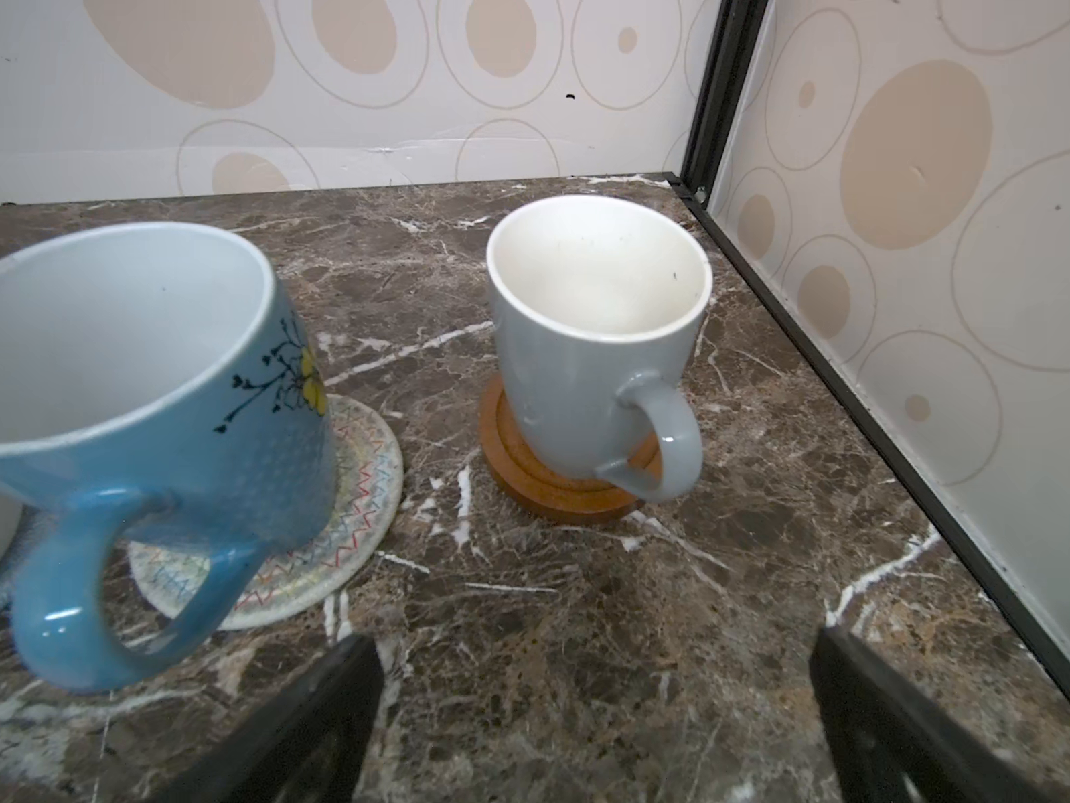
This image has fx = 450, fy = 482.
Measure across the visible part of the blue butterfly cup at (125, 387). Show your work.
Actual span ≈ 11.8 cm
Opposite edges: (72, 234), (211, 632)
Span in pixels = sqrt((211 - 72)^2 + (632 - 234)^2) = 422 px
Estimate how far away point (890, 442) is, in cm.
27.2
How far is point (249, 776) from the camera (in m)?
0.061
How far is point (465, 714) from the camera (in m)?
0.166
